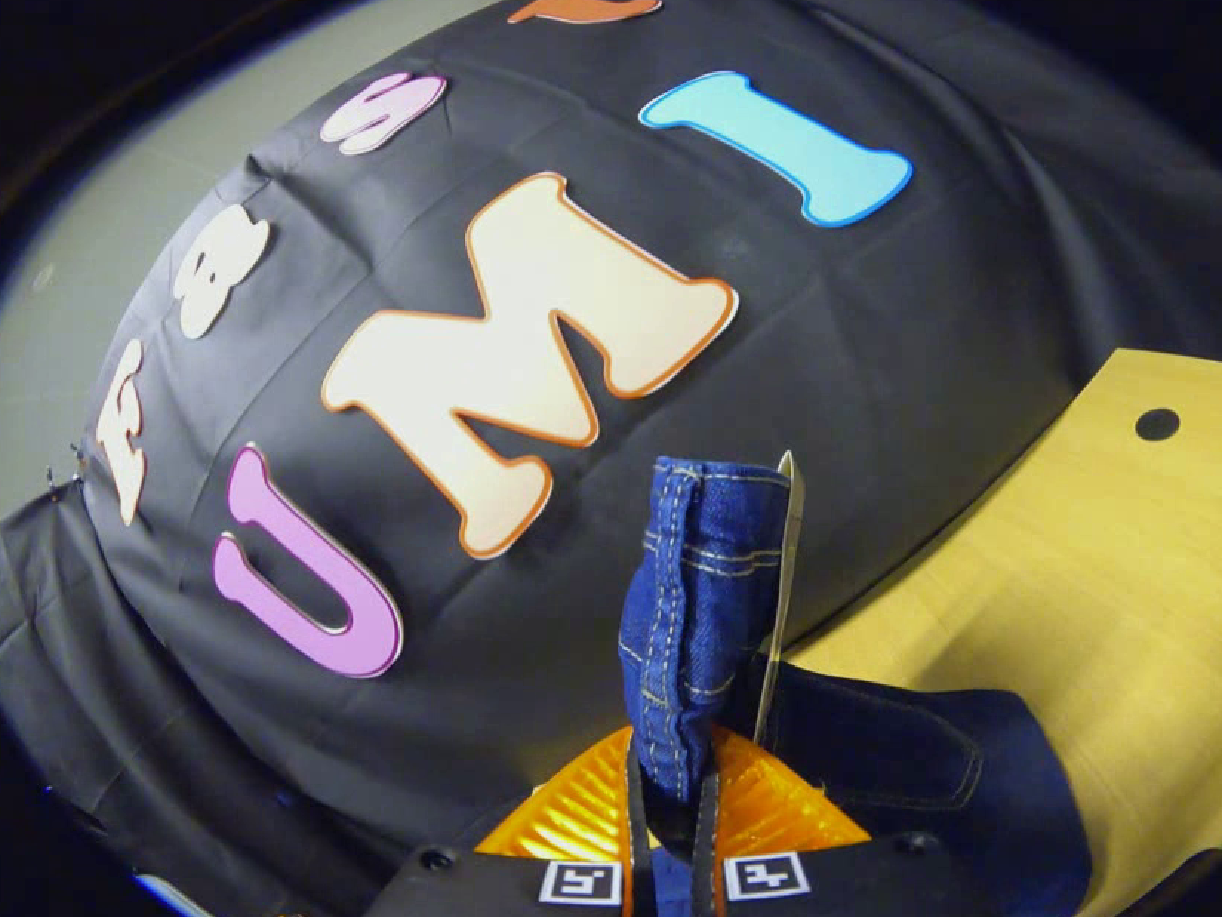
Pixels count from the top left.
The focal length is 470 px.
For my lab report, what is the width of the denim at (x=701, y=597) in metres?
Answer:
0.033 m
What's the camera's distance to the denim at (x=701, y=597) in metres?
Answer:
0.098 m
